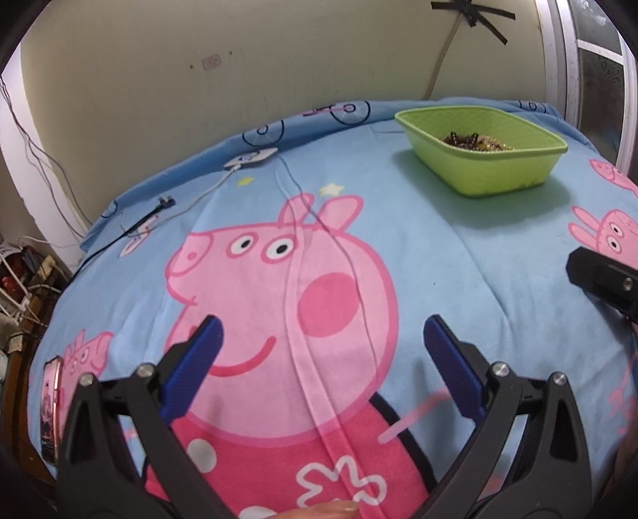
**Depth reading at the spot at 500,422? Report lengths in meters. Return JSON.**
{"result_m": 0.041}

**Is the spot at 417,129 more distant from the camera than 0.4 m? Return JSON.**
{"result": false}

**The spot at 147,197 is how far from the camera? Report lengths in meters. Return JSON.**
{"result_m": 0.436}

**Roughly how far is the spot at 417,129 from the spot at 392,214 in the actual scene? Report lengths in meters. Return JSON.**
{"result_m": 0.092}

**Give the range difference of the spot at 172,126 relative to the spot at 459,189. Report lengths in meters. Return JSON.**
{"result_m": 0.174}

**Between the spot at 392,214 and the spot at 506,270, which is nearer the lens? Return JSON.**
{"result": "spot at 506,270"}

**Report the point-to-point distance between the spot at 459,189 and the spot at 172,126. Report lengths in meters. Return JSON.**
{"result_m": 0.494}

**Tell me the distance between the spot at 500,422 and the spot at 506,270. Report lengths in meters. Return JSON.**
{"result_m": 0.127}

